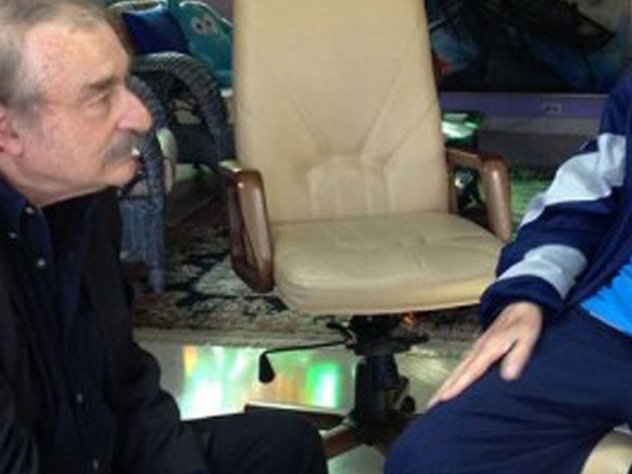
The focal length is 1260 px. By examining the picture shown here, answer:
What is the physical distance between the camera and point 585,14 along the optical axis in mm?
6352

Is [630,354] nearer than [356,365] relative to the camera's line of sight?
Yes

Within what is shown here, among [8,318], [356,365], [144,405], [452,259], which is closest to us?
[8,318]

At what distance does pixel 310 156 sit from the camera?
291cm

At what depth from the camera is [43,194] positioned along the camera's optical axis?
1459 millimetres

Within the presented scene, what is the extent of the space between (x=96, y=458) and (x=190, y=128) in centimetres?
344

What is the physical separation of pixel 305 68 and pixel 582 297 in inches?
48.4

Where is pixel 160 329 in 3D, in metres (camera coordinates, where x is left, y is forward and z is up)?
(0.44, 3.66, -0.26)

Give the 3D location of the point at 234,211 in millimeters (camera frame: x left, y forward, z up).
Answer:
(168, 2659, 54)

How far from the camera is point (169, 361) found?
3.40 meters

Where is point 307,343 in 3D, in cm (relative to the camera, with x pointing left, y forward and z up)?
(2, 351, -29)

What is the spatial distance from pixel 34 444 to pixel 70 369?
126mm

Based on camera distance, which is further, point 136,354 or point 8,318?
point 136,354

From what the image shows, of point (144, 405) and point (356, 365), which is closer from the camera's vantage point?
point (144, 405)

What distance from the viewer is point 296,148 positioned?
9.47 feet

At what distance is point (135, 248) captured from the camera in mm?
4012

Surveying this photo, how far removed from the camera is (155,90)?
4709 mm

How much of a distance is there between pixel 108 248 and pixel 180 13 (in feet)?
14.4

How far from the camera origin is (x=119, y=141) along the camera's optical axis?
1434mm

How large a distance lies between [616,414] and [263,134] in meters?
1.39

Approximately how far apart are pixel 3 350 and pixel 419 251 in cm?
137

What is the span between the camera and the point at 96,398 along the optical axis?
5.00 feet

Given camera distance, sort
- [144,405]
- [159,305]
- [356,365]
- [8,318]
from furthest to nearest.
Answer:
[159,305]
[356,365]
[144,405]
[8,318]
